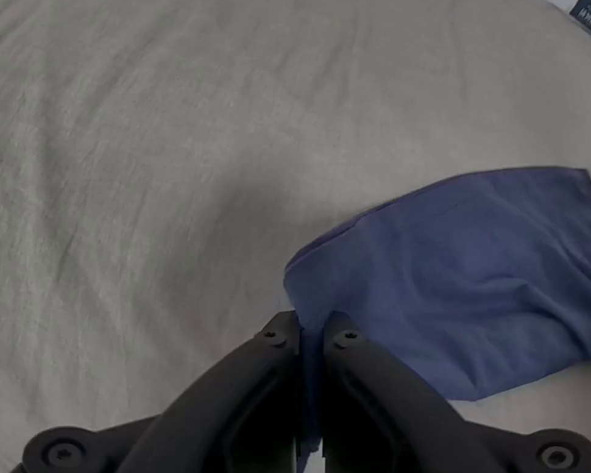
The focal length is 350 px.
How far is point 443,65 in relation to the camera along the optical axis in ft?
1.057

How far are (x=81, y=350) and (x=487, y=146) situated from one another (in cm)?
35.2

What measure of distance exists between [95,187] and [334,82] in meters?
0.205

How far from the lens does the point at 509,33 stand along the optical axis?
0.427 m

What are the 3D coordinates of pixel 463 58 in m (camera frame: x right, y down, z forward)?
(0.203, -0.207, 0.342)

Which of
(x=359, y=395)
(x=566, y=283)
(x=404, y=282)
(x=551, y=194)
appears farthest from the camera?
(x=551, y=194)

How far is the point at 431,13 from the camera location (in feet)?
1.224

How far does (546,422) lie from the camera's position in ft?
0.638

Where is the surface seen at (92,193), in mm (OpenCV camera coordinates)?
(-125, -21, 189)

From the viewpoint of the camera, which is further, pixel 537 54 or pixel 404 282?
pixel 537 54

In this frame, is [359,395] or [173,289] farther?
[173,289]

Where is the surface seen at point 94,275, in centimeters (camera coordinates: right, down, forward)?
(-11.0, 2.6, 17.2)

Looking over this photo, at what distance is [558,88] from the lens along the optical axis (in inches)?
15.47

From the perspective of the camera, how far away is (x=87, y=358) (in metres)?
0.155

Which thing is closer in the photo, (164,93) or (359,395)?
(359,395)

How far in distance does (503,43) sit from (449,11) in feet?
0.323

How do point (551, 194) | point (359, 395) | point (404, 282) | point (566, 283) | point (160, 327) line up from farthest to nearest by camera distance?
point (551, 194) → point (566, 283) → point (404, 282) → point (160, 327) → point (359, 395)

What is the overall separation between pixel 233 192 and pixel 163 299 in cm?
7.8

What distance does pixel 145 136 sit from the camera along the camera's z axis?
212mm

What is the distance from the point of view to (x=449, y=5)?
403 mm

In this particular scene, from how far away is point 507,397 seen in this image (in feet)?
0.648

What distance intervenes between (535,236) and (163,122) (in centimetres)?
29.7

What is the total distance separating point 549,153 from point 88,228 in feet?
1.424
